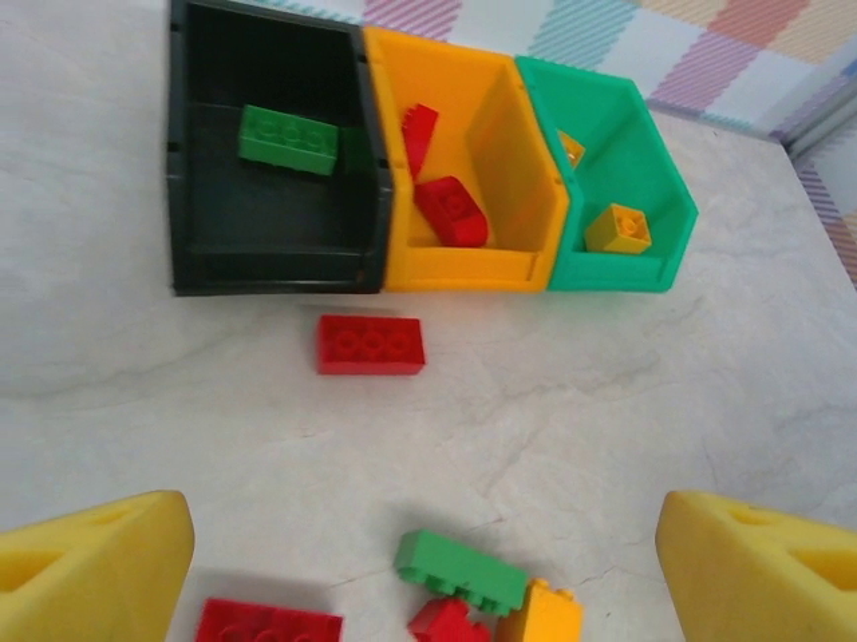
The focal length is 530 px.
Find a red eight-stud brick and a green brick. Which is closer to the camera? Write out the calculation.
Red eight-stud brick: pixel (371, 343), depth ≈ 31.5 cm
Green brick: pixel (288, 138), depth ≈ 36.6 cm
Compare the depths: 31.5 < 36.6
Closer: red eight-stud brick
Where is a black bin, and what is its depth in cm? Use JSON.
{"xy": [269, 261], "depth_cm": 29.4}
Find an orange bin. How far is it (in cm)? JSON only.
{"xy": [462, 274], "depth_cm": 34.3}
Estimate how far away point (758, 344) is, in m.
0.47
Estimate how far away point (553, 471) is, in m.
0.34
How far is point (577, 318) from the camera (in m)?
0.41
